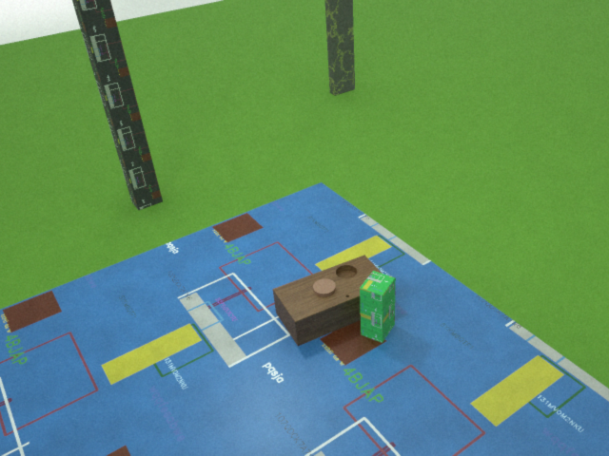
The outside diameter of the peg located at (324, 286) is 1.3 in.
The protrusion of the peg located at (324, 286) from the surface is 0.3 in.
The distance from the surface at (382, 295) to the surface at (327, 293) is 3.9 in.
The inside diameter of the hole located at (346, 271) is 1.3 in.
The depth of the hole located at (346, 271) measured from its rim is 0.4 in.
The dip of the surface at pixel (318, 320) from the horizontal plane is 90 deg.
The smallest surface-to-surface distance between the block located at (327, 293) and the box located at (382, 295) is 0.2 in.
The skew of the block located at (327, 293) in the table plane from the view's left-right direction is 25 deg.
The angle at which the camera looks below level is 35 deg.
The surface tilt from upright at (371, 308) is 0 deg.
